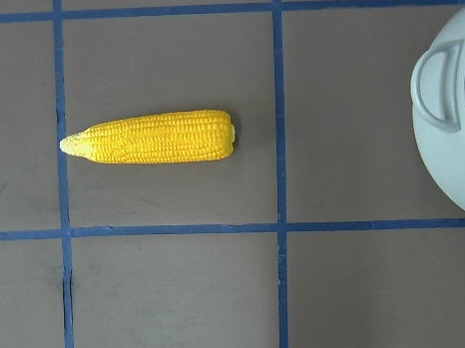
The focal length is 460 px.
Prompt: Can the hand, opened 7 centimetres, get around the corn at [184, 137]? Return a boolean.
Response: True

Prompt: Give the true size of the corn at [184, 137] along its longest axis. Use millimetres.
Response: around 183 millimetres

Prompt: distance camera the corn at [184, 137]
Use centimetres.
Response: Somewhere near 46.1 centimetres.

